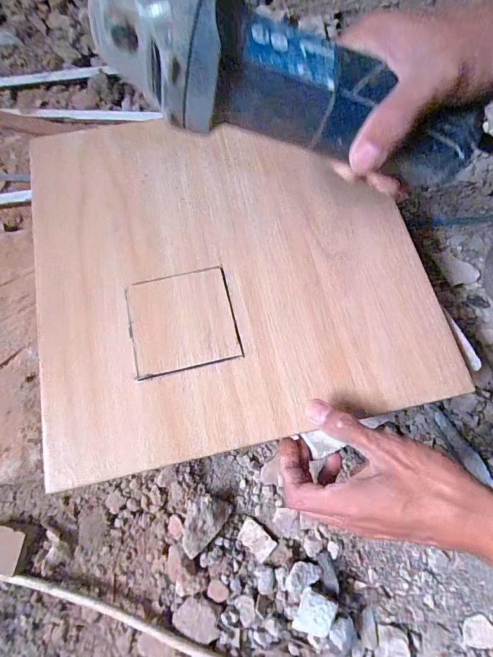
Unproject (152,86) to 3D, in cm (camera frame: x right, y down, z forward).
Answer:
(-6.1, -15.5, 23.0)

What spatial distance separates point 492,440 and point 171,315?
1.273 feet

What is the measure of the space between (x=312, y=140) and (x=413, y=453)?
9.10 inches

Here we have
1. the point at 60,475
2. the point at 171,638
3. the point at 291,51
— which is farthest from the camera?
the point at 171,638

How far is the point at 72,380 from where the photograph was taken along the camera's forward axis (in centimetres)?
33.3

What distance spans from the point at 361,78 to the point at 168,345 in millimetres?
256

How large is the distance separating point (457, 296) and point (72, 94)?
0.628 meters

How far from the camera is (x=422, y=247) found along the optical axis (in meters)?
0.483

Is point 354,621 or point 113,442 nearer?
point 113,442

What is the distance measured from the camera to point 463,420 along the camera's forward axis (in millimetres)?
417

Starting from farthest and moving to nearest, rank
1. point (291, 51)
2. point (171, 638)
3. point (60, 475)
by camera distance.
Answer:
point (171, 638)
point (60, 475)
point (291, 51)

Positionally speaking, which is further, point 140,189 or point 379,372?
point 140,189

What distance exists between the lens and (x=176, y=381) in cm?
33.5

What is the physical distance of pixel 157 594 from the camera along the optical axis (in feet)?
1.198

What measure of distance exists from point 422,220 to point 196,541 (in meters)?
0.480

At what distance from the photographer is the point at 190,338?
1.138ft

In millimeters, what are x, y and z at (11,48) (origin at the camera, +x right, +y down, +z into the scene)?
(-370, -441, 563)

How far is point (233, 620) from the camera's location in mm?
352

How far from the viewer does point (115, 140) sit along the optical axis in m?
0.415

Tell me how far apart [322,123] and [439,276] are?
32.6 cm

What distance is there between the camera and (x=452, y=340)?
0.355 metres

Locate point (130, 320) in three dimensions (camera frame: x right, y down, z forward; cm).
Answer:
(-11.4, -0.8, 35.1)

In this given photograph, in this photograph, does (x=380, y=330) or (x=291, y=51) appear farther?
(x=380, y=330)
